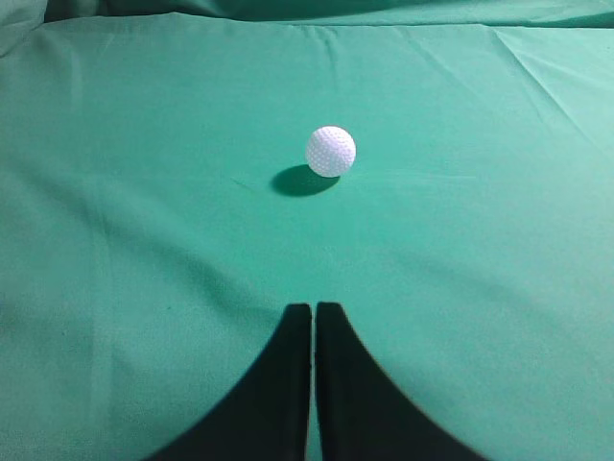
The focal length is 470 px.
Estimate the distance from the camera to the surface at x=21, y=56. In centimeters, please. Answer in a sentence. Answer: The picture puts the surface at x=21, y=56 at a depth of 44.0 cm.
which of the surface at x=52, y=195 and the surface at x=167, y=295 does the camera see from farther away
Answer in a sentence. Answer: As for the surface at x=52, y=195 and the surface at x=167, y=295, the farther away is the surface at x=52, y=195.
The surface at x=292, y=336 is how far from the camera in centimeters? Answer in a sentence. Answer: The surface at x=292, y=336 sits 9.7 cm from the camera.
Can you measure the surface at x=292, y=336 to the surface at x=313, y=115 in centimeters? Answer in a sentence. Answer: Measured in 3D, the distance from the surface at x=292, y=336 to the surface at x=313, y=115 is 32.5 cm.
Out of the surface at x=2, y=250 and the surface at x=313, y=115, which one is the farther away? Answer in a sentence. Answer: Of the surface at x=2, y=250 and the surface at x=313, y=115, the more remote from the camera is the surface at x=313, y=115.
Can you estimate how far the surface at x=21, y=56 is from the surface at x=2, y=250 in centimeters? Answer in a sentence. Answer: A straight line from the surface at x=2, y=250 to the surface at x=21, y=56 would be 25.3 cm long.
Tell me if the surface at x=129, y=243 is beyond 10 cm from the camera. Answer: yep
